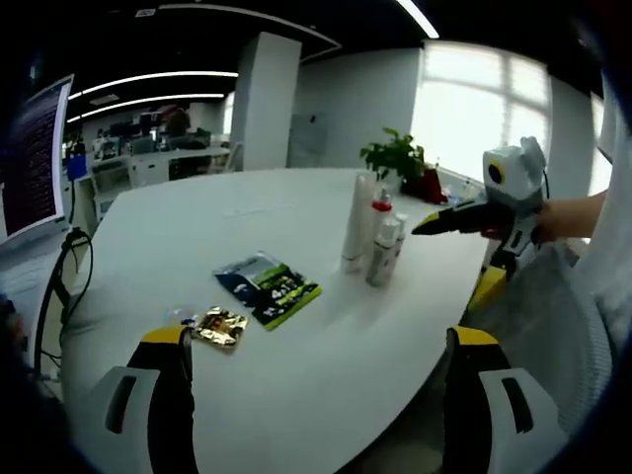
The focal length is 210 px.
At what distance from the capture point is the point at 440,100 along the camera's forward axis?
6.037ft

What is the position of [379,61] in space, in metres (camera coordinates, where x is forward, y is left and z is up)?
(2.141, -0.857, 2.498)

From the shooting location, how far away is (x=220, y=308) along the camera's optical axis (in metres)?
0.268

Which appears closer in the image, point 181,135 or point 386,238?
point 386,238

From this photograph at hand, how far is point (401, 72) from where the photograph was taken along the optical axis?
201.1 centimetres

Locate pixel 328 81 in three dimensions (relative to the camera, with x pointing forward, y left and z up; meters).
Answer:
(2.834, -0.140, 2.598)

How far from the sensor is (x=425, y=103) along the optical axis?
6.562ft

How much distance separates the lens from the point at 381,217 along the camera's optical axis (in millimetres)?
372

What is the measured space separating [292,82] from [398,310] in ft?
10.953

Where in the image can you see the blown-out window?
[474, 119]

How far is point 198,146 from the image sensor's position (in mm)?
2414

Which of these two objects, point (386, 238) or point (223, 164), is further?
point (223, 164)

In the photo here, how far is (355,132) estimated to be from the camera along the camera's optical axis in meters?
2.788

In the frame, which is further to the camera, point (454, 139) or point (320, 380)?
point (454, 139)

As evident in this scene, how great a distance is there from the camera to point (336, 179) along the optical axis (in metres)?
1.162

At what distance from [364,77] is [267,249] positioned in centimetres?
316.7

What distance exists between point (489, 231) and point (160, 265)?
550 mm

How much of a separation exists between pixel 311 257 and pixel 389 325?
0.686 ft
